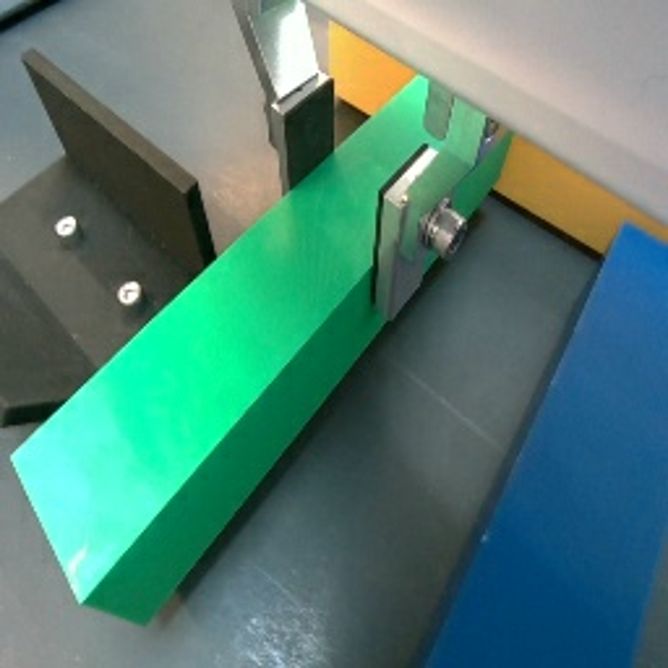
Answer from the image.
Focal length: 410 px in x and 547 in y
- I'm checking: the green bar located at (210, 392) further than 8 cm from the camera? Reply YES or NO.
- YES
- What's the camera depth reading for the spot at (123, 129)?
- The depth is 16.4 cm.
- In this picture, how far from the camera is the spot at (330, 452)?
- The camera is 15.6 cm from the spot at (330, 452).
